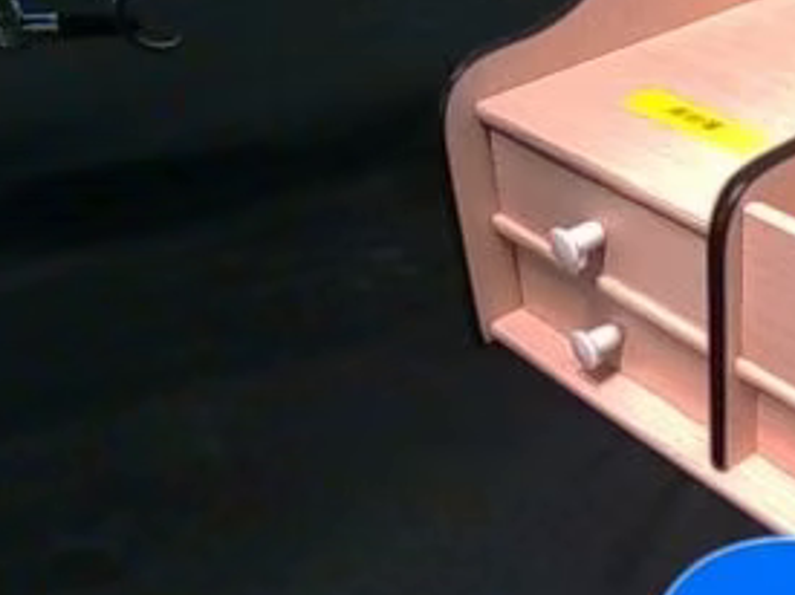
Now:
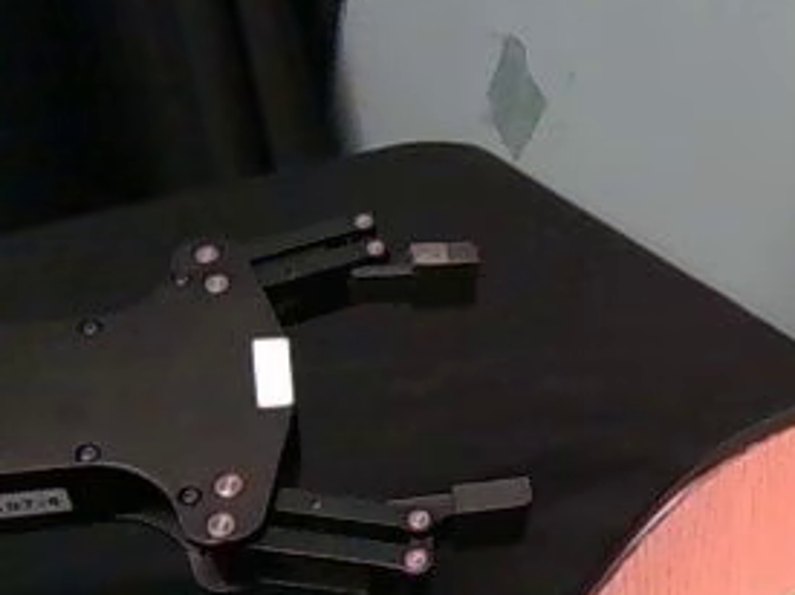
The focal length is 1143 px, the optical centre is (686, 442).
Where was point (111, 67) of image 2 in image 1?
out of view
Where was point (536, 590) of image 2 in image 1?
hidden
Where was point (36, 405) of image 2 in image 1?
out of view
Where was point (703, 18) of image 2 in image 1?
out of view
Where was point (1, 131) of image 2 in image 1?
out of view
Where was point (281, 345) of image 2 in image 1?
out of view
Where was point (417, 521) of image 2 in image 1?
out of view
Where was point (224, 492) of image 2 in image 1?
out of view
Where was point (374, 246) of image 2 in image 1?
out of view
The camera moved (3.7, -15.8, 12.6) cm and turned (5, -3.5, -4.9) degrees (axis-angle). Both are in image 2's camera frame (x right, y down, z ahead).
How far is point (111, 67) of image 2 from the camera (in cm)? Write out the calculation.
Match in image 1: out of view, so can't triangulate
Depth: about 83.6 cm
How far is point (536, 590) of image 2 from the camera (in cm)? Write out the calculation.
Match in image 1: hidden, so can't triangulate
Depth: about 40.9 cm
